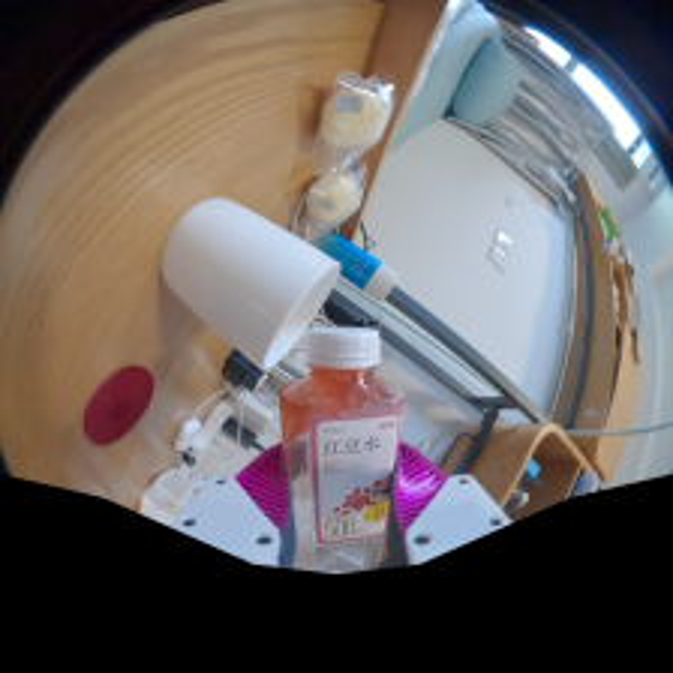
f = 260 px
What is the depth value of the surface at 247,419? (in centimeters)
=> 42.9 centimeters
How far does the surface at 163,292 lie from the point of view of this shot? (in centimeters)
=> 14.5 centimeters
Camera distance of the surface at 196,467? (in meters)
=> 0.466 meters
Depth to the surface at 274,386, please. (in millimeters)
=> 435 millimeters
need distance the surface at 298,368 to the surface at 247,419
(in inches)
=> 5.1 inches
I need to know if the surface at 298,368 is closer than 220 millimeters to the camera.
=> Nope
